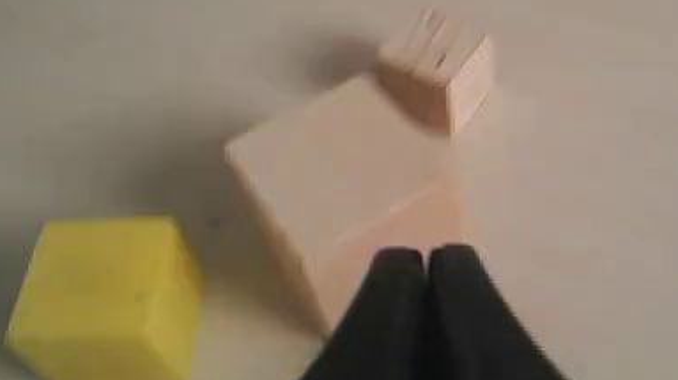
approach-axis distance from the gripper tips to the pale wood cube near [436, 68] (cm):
34.0
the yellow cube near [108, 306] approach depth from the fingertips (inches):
8.4
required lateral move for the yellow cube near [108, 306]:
left
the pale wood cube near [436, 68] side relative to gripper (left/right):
right
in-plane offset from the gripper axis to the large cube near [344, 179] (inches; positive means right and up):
(-1.2, -4.2)
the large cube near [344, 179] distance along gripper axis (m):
0.243
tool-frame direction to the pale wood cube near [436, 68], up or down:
down
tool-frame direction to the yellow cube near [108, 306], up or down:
down
